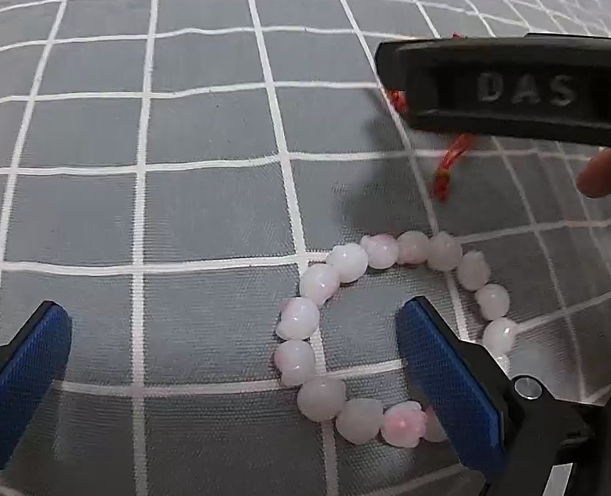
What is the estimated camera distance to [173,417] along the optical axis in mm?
99

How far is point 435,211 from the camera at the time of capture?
5.64 inches

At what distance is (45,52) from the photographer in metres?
0.14

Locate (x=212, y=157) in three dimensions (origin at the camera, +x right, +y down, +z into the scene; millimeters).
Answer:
(-32, -31, 136)

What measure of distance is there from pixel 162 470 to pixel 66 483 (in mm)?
28

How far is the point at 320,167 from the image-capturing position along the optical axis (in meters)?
0.14

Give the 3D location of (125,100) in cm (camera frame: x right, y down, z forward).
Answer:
(-7.0, -5.7, 14.1)

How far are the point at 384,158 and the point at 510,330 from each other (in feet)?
0.25

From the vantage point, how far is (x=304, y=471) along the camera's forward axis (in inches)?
3.87

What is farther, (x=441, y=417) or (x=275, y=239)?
(x=275, y=239)

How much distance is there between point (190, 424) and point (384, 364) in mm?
56

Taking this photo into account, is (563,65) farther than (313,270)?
No

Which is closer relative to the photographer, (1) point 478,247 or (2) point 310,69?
(1) point 478,247

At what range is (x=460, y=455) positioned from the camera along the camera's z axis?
0.252 ft

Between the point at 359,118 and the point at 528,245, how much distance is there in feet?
0.28

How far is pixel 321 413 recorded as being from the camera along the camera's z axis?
99 mm

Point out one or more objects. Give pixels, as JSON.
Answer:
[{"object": "pink bead bracelet", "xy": [369, 330]}]

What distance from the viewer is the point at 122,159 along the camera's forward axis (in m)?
0.13
